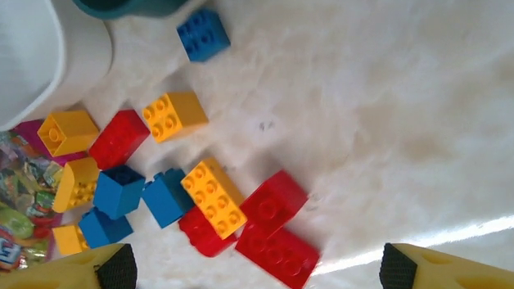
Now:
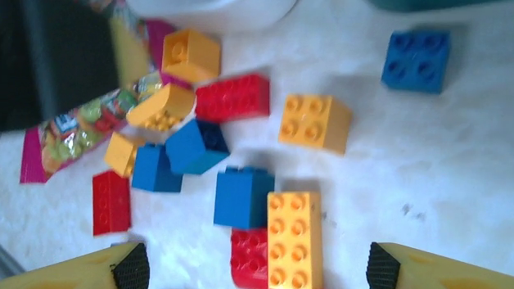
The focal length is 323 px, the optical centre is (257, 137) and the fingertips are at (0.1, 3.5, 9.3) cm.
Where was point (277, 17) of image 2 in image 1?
[107, 64]
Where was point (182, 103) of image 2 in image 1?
[86, 169]
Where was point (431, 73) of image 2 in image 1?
[211, 38]
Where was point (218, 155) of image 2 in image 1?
[136, 184]
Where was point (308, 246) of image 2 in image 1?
[224, 192]
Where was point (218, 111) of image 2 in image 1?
[114, 155]
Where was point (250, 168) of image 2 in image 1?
[158, 175]
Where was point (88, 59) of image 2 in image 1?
out of view
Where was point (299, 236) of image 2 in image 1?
[215, 191]
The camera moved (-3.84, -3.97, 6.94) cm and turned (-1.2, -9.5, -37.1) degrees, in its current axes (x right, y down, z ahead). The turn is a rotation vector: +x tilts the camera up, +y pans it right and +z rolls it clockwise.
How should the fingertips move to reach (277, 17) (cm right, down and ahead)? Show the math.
Same point in image 1: (107, 64)
Lens distortion: small
Without the rotation = (107, 64) rotated by (1.2, 9.5, 37.1) degrees = (236, 4)
Shift in x = 236 - 277 = -41 px
Pixels from centre = 236 - 257 = -21 px
Depth = (focal length * move right - pixels from centre * move ahead) / shift = (323 * (-3.84) - (-21) * 6.94) / (-41) = (-1240.32 - (-145.74)) / (-41) = -1094.58 / (-41) = 26.7 cm
Right of the camera = (x - centre x) * depth / focal length = (277 - 257) * 26.7 / 323 = 1.7 cm
Down from the camera = (y - centre y) * depth / focal length = (17 - 137) * 26.7 / 323 = -9.9 cm
Offset = (right, down, depth) - fingertips = (1.7, -9.9, 26.7) - (0.1, 3.5, 9.3) = (1.6, -13.4, 17.4) cm
Between the fingers? no
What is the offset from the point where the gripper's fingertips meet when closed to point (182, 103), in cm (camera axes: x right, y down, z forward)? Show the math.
Same point in image 1: (86, 169)
Lens distortion: small
Without the rotation = (86, 169) rotated by (1.2, 9.5, 37.1) degrees = (162, 74)
Shift in y = 74 - 103 = -29 px
Pixels from centre = 74 - 137 = -63 px
Depth = (focal length * move down - pixels from centre * move ahead) / shift = (323 * (-3.97) - (-63) * 6.94) / (-29) = (-1282.31 - (-437.22)) / (-29) = -845.09 / (-29) = 29.1 cm
Right of the camera = (x - centre x) * depth / focal length = (182 - 257) * 29.1 / 323 = -6.8 cm
Down from the camera = (y - centre y) * depth / focal length = (103 - 137) * 29.1 / 323 = -3.1 cm
Offset = (right, down, depth) - fingertips = (-6.8, -3.1, 29.1) - (0.1, 3.5, 9.3) = (-6.9, -6.6, 19.8) cm
Between the fingers? no
